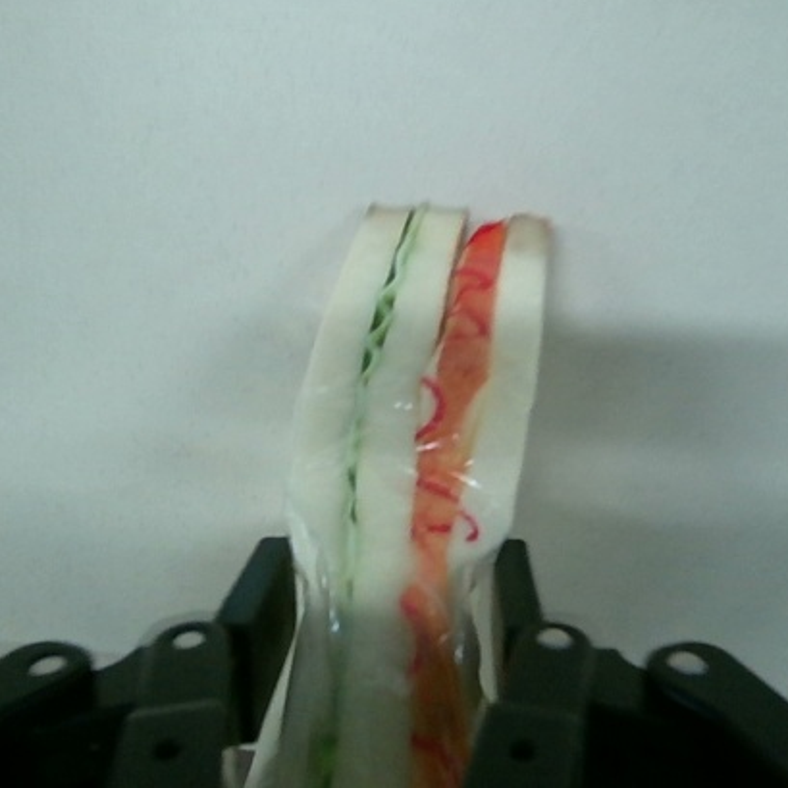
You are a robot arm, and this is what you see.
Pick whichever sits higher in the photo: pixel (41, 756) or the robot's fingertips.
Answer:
The robot's fingertips.
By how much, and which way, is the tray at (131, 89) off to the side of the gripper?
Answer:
7.1 cm left.
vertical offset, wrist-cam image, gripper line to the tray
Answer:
11.0 cm up.
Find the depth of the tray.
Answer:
19.5 cm.
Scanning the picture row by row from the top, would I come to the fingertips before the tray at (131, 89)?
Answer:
No.
